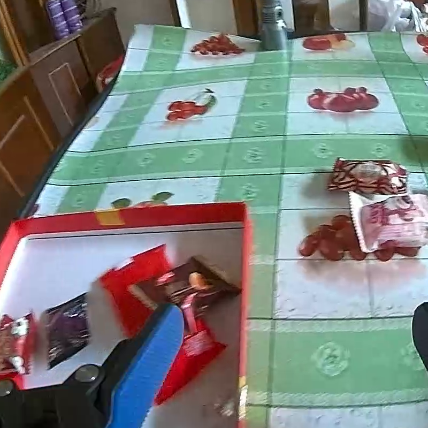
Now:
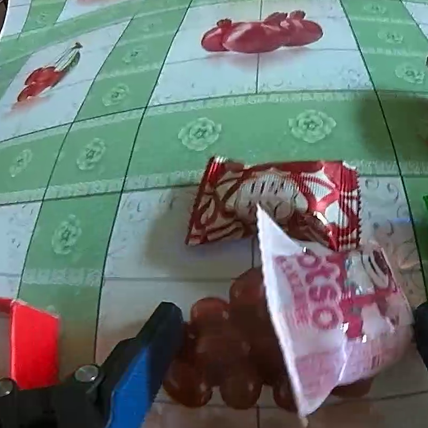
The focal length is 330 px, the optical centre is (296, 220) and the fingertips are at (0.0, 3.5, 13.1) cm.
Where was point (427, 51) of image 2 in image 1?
out of view
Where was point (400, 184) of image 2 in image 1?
[424, 176]
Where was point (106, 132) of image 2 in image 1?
[261, 145]
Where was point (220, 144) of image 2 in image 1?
[335, 155]
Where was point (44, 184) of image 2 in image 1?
[220, 168]
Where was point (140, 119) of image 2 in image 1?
[283, 140]
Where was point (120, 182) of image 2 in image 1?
[279, 169]
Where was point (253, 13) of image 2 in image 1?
[335, 86]
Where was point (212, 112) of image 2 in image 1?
[327, 141]
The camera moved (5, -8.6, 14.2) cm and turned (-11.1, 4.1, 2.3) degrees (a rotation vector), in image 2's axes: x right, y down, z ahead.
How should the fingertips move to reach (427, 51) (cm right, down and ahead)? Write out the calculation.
Same point in image 1: out of view, so can't triangulate
Depth by eye: about 20.2 cm
Right of the camera: about 9.5 cm
Down from the camera: about -12.2 cm
From the fingertips = (right, down, depth) - fingertips = (9.5, -12.2, 20.2) - (0.0, 3.5, 13.1) = (9.5, -15.7, 7.1) cm
Between the fingers? no
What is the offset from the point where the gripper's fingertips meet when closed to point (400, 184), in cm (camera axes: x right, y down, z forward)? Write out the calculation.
Same point in image 1: (424, 176)
Lens distortion: small
With the camera's turn undone = (424, 176) rotated by (11.1, -4.1, -2.3) degrees = (400, 105)
Shift in y = 105 - 184 = -79 px
Pixels from centre = 105 - 220 = -115 px
Depth = (focal length * move down - pixels from centre * move ahead) / shift = (330 * (-8.6) - (-115) * 14.2) / (-79) = (-2838 - (-1633)) / (-79) = -1205 / (-79) = 15.3 cm
Right of the camera: about 5.0 cm
Down from the camera: about -1.7 cm
From the fingertips = (right, down, depth) - fingertips = (5.0, -1.7, 15.3) - (0.0, 3.5, 13.1) = (5.0, -5.2, 2.2) cm
Between the fingers? no
